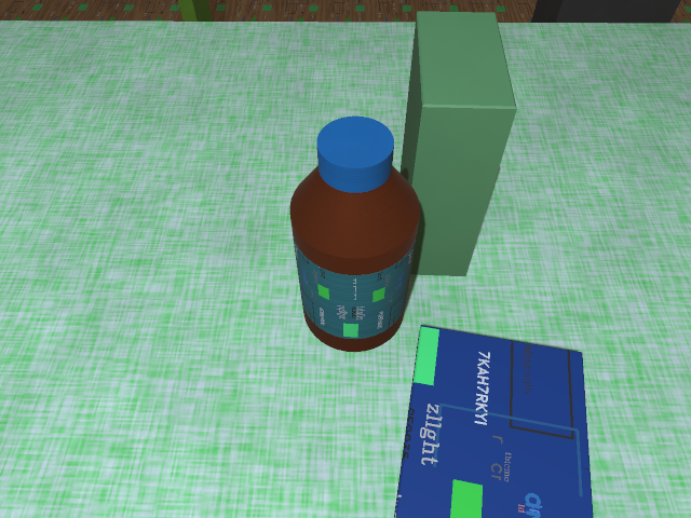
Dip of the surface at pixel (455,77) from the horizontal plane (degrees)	0
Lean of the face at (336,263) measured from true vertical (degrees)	0
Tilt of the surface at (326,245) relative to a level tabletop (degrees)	57
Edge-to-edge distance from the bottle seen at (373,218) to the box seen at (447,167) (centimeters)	0.6
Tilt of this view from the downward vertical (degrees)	36
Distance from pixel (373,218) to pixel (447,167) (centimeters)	5.4
